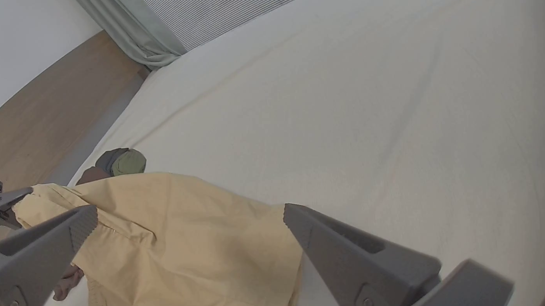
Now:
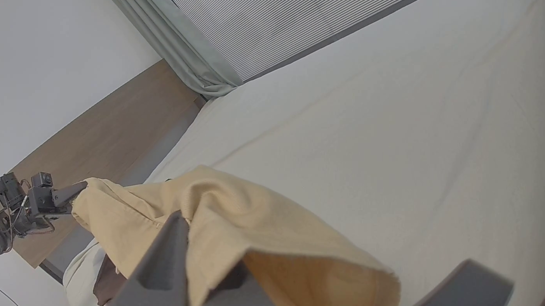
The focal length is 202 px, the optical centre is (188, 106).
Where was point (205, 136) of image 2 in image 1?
[145, 105]
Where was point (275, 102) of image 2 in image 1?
[214, 66]
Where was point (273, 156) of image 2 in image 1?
[206, 118]
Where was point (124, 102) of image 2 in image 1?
[61, 77]
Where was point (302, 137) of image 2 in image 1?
[236, 96]
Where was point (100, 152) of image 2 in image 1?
[39, 131]
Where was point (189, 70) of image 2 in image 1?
[130, 40]
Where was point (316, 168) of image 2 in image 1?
[248, 125]
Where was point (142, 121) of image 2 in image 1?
[82, 95]
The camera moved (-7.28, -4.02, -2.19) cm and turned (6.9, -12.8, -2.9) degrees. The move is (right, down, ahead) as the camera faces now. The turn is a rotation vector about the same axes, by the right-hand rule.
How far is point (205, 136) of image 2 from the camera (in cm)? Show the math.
Match in image 1: (145, 105)
Lens distortion: small
With the camera's turn undone = (145, 105) rotated by (-6.9, 12.8, 2.9) degrees = (190, 128)
Parallax in x = 190 - 205 = -15 px
Pixels from centre = 190 - 188 = 2 px
Depth = (focal length * move right - pixels from centre * move ahead) / parallax = (202 * (-7.28) - 2 * (-2.19)) / (-15) = (-1470.56 - (-4.38)) / (-15) = -1466.18 / (-15) = 97.7 cm
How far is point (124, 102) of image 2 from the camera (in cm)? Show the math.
Match in image 1: (61, 77)
Lens distortion: too large to triangulate
Estimated depth ≈ 116.7 cm
